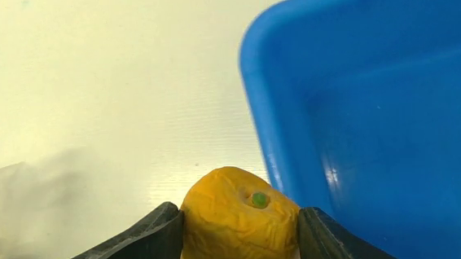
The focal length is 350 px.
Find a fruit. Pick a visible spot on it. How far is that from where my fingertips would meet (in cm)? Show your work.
Where the fingertips would meet: pixel (240, 209), depth ≈ 14.9 cm
Fruit: pixel (240, 255), depth ≈ 13.0 cm
Forward = object depth - fingertip depth = 13.0 - 14.9 = -1.9 cm
Right of the fingertips ≈ 0.0 cm
Down from the fingertips ≈ 1.5 cm
Straight-line distance = √(forward² + right² + down²) = √((-1.9)² + 0.0² + 1.5²) = 2.4 cm
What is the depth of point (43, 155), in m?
0.446
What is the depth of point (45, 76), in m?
0.463
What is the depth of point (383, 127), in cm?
35.2
